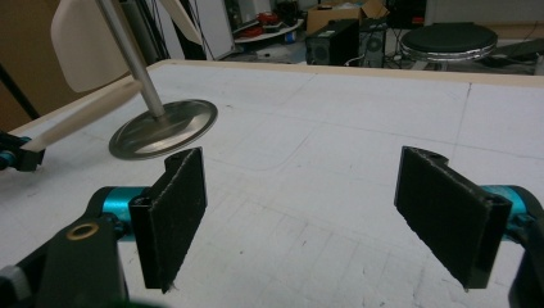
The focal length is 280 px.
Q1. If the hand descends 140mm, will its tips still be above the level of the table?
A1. no

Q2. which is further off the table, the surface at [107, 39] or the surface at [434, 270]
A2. the surface at [107, 39]

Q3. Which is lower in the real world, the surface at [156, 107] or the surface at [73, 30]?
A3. the surface at [156, 107]

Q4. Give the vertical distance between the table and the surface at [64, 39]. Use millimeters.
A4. about 131mm

